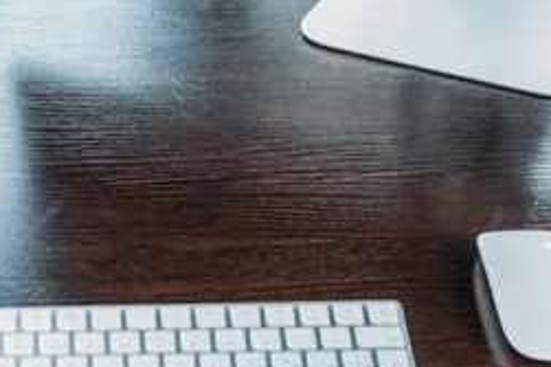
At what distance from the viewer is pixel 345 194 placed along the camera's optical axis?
92 cm

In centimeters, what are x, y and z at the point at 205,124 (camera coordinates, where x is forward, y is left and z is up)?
(97, 5, 4)

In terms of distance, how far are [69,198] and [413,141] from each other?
24 cm

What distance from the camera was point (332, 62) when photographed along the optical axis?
104 centimetres

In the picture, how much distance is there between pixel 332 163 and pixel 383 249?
0.29 feet

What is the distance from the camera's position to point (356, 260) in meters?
0.87

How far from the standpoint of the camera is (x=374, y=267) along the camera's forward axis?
2.84 feet

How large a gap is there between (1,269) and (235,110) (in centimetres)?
22

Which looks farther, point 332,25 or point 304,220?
point 332,25

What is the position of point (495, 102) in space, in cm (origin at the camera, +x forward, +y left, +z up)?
(101, -15, 6)

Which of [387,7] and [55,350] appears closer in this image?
[55,350]

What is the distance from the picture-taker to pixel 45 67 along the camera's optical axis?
101 centimetres

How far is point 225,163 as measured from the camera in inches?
36.9

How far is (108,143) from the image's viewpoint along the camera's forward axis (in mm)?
946

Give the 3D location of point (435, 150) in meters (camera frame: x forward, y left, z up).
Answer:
(0.96, -0.11, 0.02)

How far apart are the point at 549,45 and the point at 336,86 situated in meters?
0.16

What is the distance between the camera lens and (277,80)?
102 cm

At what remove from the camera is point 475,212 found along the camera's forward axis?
3.00 ft

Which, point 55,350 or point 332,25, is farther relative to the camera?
point 332,25

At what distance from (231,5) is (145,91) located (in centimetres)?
13

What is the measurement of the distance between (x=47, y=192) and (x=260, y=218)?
0.14m
